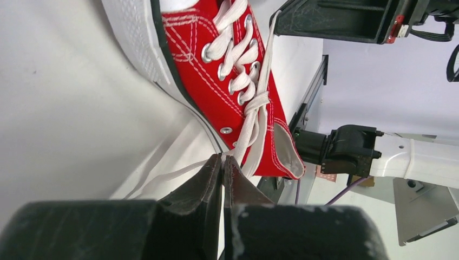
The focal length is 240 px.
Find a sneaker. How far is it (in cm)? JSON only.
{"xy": [190, 41], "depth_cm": 10.9}
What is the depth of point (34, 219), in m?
0.032
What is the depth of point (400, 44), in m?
0.541
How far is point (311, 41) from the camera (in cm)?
47.5
